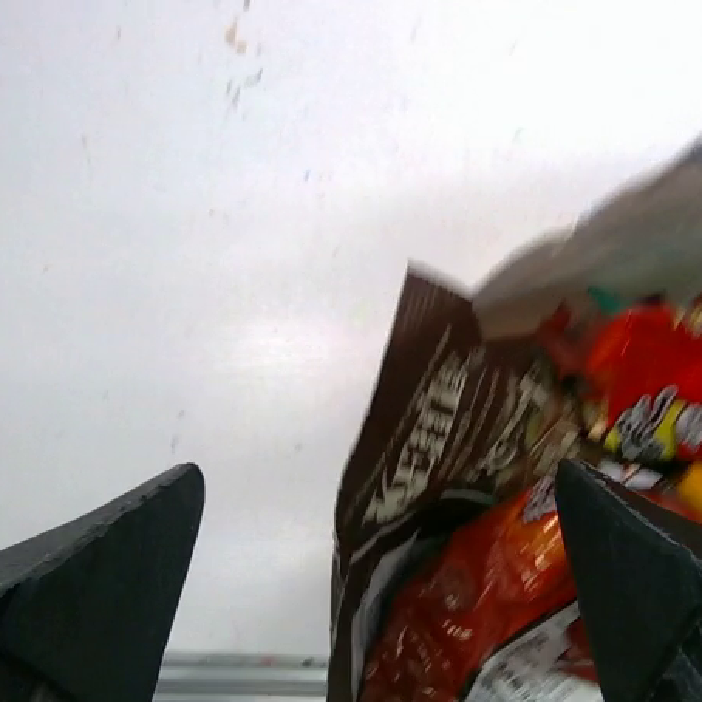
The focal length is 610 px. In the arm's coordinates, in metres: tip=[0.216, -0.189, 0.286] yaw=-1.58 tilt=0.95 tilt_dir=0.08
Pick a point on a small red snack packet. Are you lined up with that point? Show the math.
Small red snack packet: at (498, 579)
Going straight down, the gripper lands at: (442, 450)
Offset right in the image ≈ 0.031 m
Offset up in the image ≈ -0.039 m
Image right, in the arm's axes = (cos(yaw), sin(yaw)) = (cos(-1.58), sin(-1.58)) = (-0.009, -1.000)
Image up, in the arm's axes = (-sin(yaw), cos(yaw)) = (1.000, -0.009)
Move = offset right × image right + offset up × image up = 0.031 × (-0.009, -1.000) + (-0.039) × (1.000, -0.009) = (-0.039, -0.031) m
Goal = tip + move = (0.216, -0.189) + (-0.039, -0.031) = (0.177, -0.220) m
Length of the move = √((-0.039)² + (-0.031)²) = 0.050 m
Lined up (within 0.02 m)? 0.050 ≥ 0.02, so no
